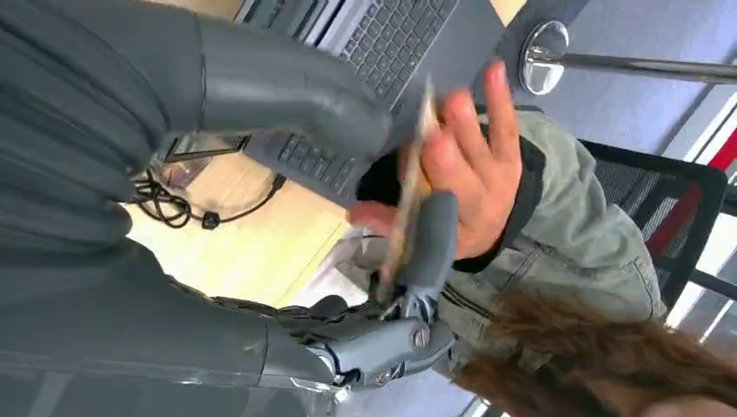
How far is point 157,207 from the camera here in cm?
39.6
